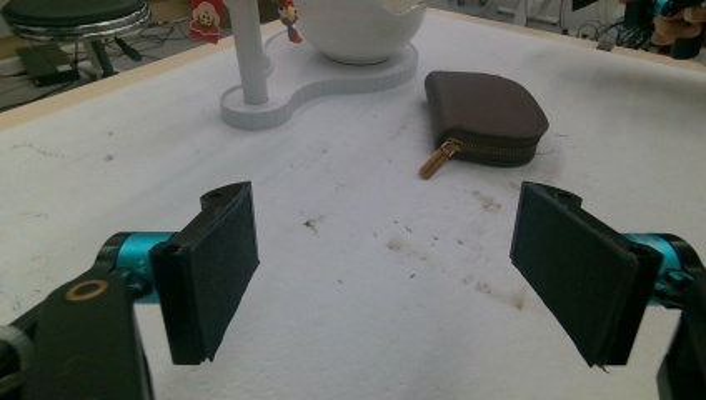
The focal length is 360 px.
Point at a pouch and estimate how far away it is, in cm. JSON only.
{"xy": [487, 117], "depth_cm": 27.0}
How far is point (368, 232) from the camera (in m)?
0.21
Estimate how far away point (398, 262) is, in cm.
19.6
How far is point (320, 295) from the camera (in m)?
0.18
